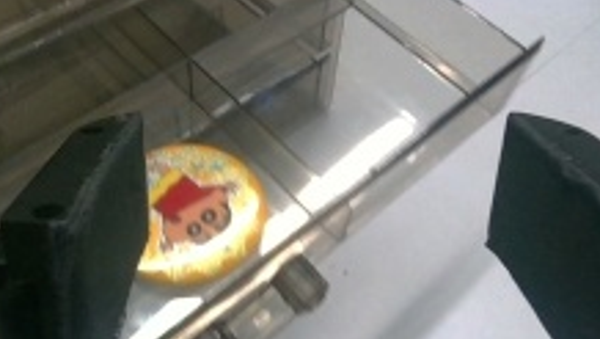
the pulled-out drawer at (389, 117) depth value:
11.1 in
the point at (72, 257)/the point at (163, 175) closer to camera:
the point at (72, 257)
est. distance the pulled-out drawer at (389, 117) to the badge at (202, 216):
5.8 in
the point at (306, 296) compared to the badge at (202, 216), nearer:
the point at (306, 296)
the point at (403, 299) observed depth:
8.9 in
